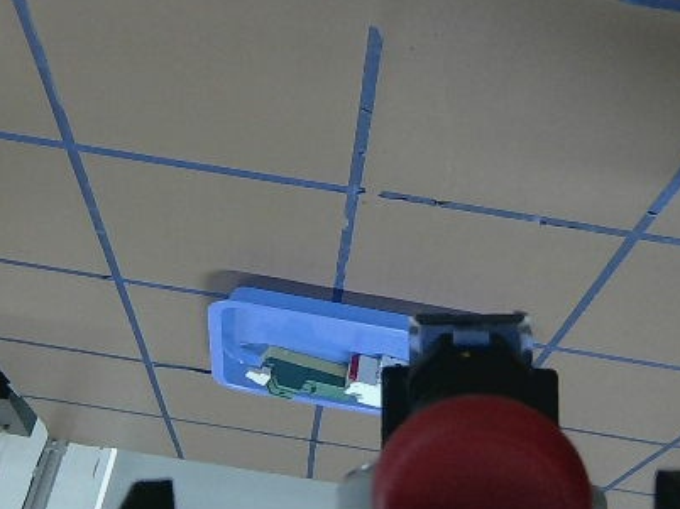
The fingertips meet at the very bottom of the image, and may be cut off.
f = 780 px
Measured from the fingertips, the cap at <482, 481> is 1.0 inches away.
